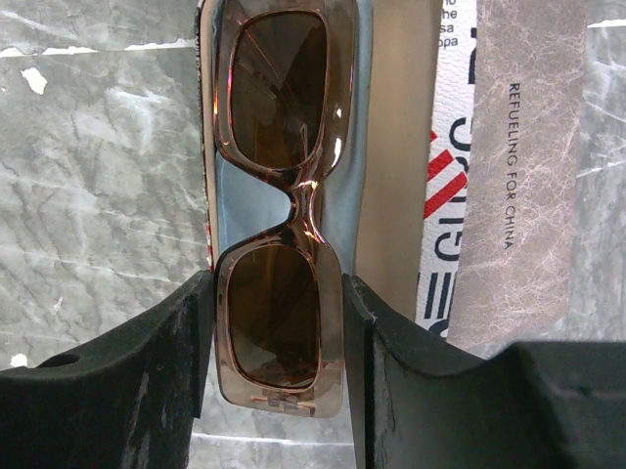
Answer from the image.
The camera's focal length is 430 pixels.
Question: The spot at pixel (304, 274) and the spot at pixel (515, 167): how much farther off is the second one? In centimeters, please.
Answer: I'd say 3.0 centimetres.

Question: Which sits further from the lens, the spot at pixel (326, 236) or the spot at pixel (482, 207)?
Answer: The spot at pixel (482, 207), it's more distant.

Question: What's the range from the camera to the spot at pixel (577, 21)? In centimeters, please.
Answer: 16.1 centimetres.

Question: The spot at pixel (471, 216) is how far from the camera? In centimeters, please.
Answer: About 17.2 centimetres from the camera.

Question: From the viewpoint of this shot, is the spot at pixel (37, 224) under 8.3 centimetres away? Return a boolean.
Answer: false

